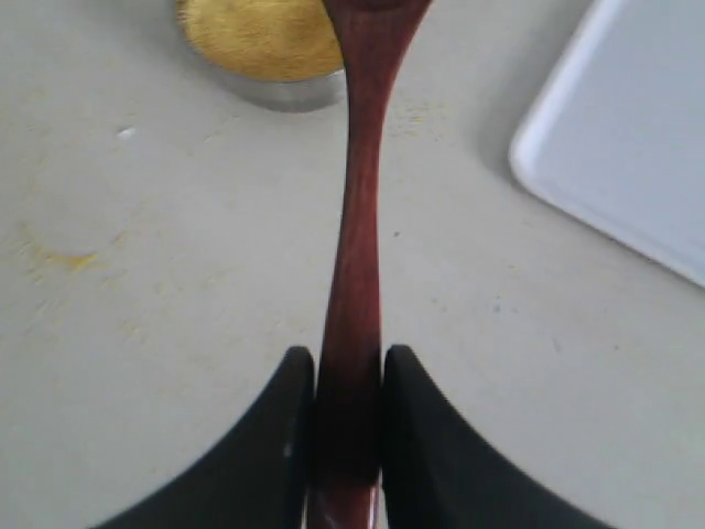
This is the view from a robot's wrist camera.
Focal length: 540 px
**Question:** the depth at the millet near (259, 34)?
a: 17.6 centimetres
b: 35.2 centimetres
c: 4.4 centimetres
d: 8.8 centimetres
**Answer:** b

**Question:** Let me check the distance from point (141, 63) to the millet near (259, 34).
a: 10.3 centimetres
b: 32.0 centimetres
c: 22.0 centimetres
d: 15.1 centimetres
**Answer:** a

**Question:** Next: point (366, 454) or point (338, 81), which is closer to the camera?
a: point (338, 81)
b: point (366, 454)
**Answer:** b

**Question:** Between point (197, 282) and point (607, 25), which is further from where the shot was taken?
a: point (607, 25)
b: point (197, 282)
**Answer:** a

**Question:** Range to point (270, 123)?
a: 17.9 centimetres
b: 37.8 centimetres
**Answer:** b

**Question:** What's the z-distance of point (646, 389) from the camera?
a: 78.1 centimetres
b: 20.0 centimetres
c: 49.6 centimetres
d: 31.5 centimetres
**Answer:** d

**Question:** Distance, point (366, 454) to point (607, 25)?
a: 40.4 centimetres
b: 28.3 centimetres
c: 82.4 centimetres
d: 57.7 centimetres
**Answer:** a

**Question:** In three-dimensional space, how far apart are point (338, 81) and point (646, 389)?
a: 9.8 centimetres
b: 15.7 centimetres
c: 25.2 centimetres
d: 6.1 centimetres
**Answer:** c

